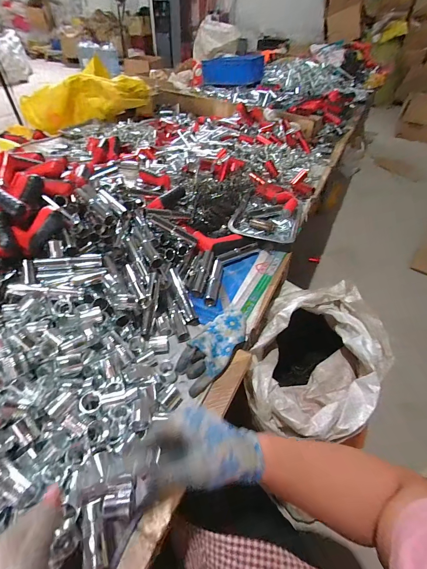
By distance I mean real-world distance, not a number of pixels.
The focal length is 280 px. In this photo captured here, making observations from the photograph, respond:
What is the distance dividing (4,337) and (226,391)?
14.31 inches

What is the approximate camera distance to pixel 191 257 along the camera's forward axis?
0.69 metres

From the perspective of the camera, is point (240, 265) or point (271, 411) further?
point (240, 265)

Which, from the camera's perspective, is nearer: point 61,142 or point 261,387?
point 261,387

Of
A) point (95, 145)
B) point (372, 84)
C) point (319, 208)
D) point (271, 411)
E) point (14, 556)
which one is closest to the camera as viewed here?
point (14, 556)

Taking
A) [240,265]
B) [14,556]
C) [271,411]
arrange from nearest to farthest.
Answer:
1. [14,556]
2. [271,411]
3. [240,265]

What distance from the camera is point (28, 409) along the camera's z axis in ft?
1.26

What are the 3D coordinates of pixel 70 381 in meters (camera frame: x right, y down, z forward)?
(-0.218, 0.148, 0.427)

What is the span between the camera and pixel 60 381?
414mm

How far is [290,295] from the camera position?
0.68 metres

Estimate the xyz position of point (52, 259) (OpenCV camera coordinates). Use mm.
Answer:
(-326, -50, 565)

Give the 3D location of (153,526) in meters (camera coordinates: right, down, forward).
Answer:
(-0.077, 0.311, 0.359)

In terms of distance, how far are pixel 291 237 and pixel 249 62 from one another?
1.76 m

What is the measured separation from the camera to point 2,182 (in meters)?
0.62

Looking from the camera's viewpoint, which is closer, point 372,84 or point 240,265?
point 240,265

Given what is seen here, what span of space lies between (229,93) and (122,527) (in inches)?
81.08

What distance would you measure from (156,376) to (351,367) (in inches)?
17.36

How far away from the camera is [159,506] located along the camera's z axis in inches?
14.75

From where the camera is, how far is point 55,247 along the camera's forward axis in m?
0.56

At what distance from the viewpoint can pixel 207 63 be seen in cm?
203.0

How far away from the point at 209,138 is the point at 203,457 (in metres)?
1.11

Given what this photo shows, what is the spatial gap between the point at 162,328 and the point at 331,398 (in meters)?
0.37

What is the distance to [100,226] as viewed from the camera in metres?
0.64
